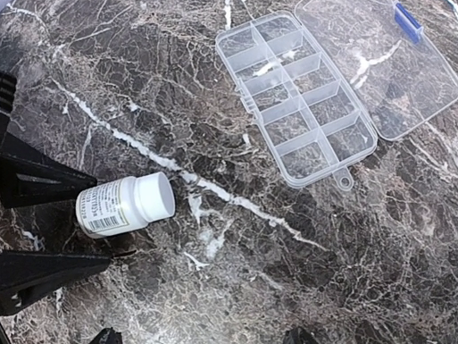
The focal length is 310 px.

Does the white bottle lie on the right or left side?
left

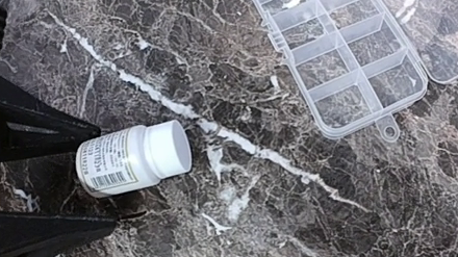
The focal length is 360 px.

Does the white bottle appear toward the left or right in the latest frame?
left

